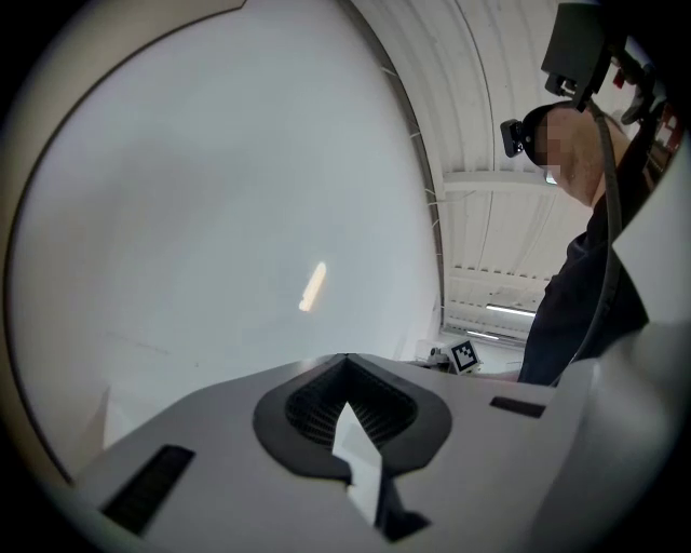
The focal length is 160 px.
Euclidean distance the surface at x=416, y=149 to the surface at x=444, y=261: 1.9 metres
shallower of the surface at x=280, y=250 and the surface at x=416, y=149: the surface at x=280, y=250
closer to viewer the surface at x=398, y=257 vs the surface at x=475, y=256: the surface at x=398, y=257
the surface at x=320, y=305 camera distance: 0.6 metres
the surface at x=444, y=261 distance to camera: 2.5 metres
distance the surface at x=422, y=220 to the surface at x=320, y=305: 1.5 metres
